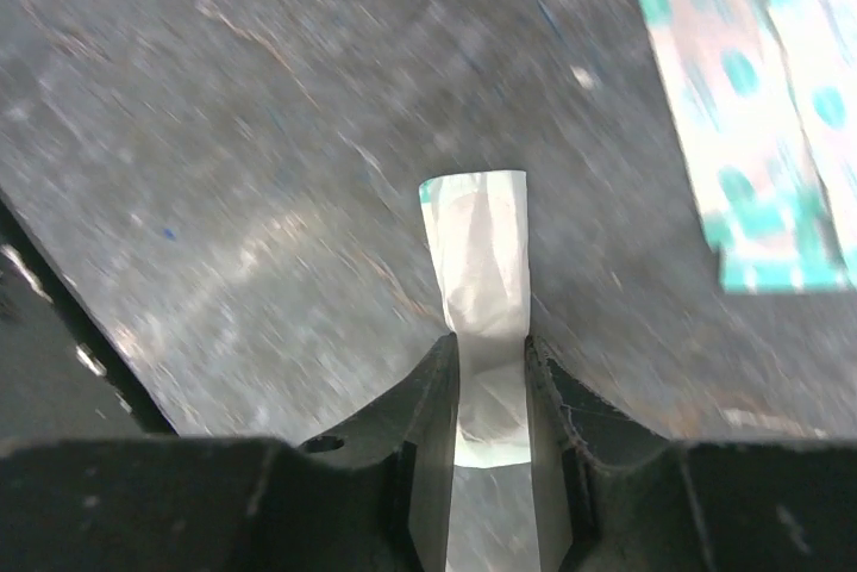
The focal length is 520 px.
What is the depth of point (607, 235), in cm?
15.0
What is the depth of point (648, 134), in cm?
14.7
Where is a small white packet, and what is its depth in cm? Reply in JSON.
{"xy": [473, 203], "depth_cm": 14.6}
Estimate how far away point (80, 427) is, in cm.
15.7
